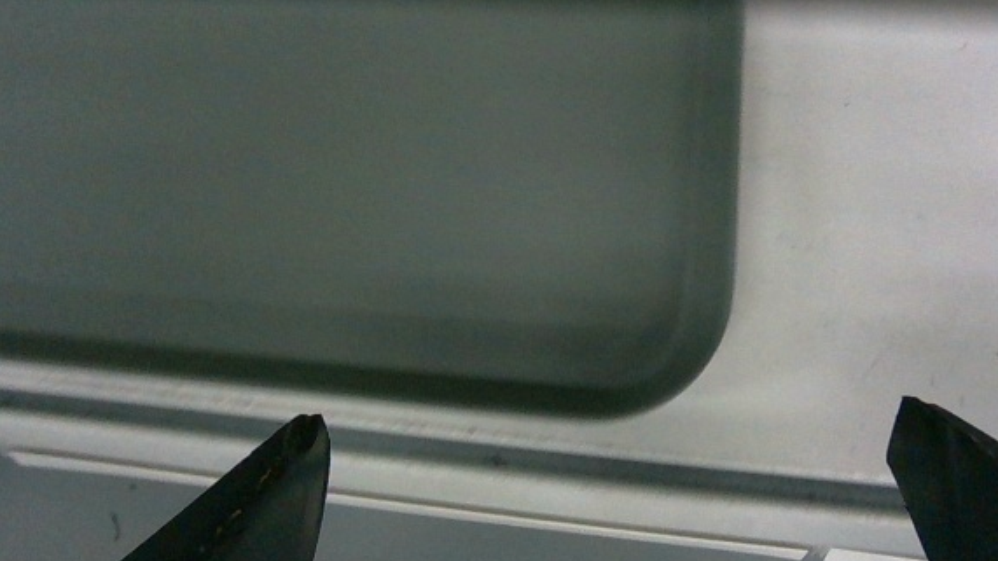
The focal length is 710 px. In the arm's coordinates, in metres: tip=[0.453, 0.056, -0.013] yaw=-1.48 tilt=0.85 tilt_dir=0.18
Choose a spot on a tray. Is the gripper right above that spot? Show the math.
Tray: at (346, 140)
Where the gripper would land: (611, 468)
Gap right in the image ≈ -0.074 m
Gap up in the image ≈ 0.089 m
Image right, in the arm's axes = (cos(yaw), sin(yaw)) = (cos(-1.48), sin(-1.48)) = (0.091, -0.996)
Image up, in the arm's axes = (-sin(yaw), cos(yaw)) = (0.996, 0.091)
Move = gap right · image right + gap up · image up = -0.074 · (0.091, -0.996) + 0.089 · (0.996, 0.091) = (0.082, 0.082) m
Goal = tip + move = (0.453, 0.056) + (0.082, 0.082) = (0.535, 0.138) m
Length of the move = √(0.082² + 0.082²) = 0.116 m
Lined up (within 0.02 m)? 0.116 ≥ 0.02, so no
